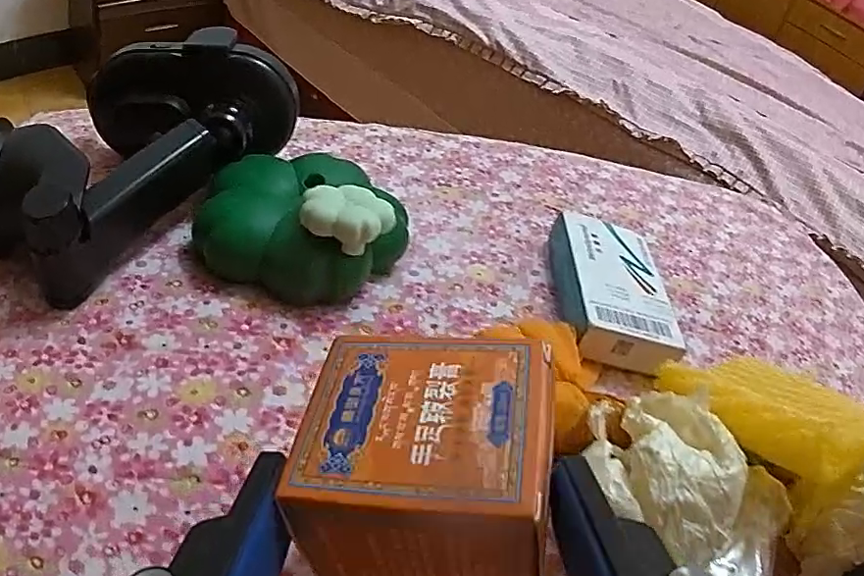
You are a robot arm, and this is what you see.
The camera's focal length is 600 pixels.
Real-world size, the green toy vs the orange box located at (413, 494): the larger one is the green toy.
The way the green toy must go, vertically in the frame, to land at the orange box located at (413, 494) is down.
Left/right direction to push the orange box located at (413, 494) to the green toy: left.
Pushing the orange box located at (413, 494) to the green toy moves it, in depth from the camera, farther
